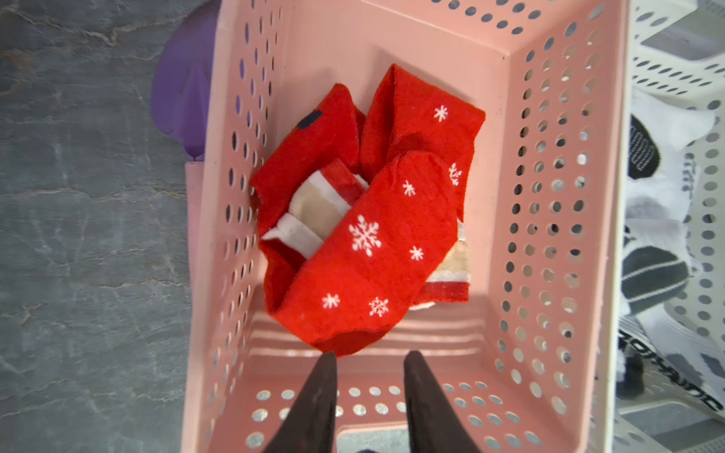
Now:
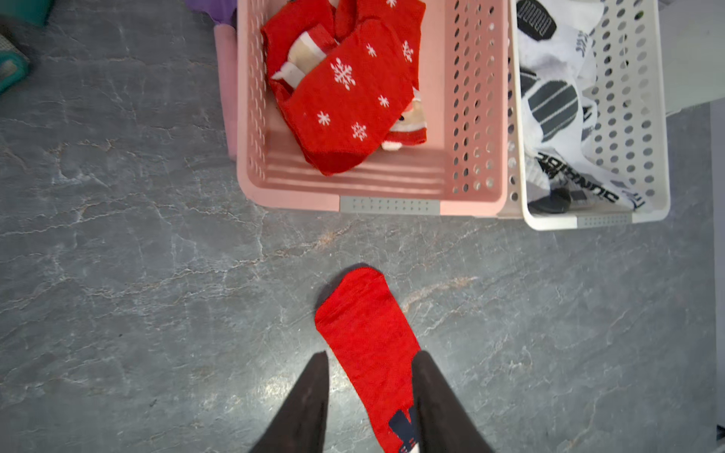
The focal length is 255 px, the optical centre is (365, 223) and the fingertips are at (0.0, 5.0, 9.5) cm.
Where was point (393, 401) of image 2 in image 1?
out of view
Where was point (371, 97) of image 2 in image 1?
[401, 252]
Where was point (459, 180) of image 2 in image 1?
[507, 357]
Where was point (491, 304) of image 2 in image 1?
out of view
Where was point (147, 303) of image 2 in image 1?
out of view
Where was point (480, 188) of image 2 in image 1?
[542, 401]
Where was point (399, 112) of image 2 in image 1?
[435, 264]
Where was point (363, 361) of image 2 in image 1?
out of view
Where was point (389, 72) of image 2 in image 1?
[429, 215]
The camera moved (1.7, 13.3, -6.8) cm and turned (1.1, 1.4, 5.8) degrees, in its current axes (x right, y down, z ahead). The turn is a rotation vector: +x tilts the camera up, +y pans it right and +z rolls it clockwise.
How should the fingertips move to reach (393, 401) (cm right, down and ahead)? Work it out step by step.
In image 1: out of view, so can't triangulate
Depth ≈ 26.8 cm
Right of the camera ≈ 2.9 cm
Down from the camera ≈ 17.6 cm
From the fingertips = (right, down, depth) − fingertips = (2.9, 17.6, 26.8) − (0.0, 5.0, 9.5) = (2.9, 12.6, 17.3) cm
Between the fingers? no
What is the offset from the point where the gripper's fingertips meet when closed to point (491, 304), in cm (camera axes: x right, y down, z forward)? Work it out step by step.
In image 1: out of view, so can't triangulate
Depth ≈ 30.9 cm
Right of the camera ≈ 15.4 cm
Down from the camera ≈ 9.2 cm
From the fingertips = (right, down, depth) − fingertips = (15.4, 9.2, 30.9) − (0.0, 5.0, 9.5) = (15.4, 4.2, 21.4) cm
Between the fingers? no
